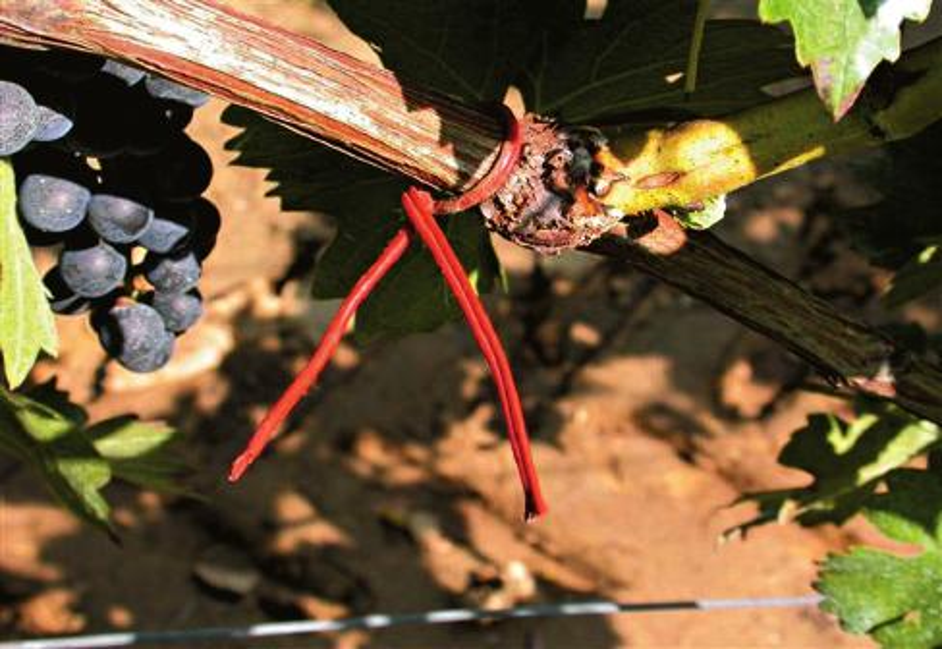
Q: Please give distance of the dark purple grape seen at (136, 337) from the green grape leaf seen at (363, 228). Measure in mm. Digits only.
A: 46
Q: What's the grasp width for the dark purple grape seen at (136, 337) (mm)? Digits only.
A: 14
